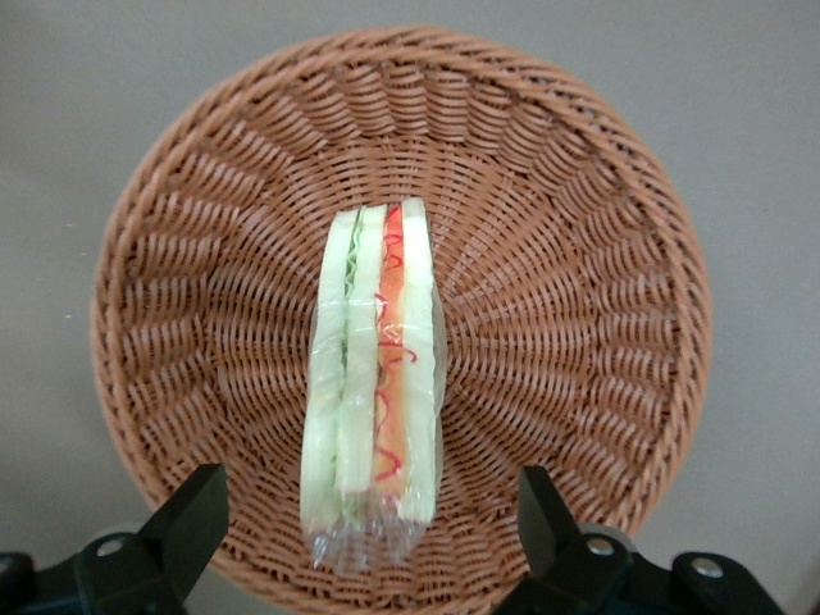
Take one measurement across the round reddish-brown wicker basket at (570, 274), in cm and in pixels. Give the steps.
Physical size ~ 28.8 cm
Edge pixels: (92, 320), (709, 320)
Size in pixels = 709 - 92 = 617 px
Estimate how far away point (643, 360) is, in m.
0.247
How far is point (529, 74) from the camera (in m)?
0.213
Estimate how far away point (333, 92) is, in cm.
23.0
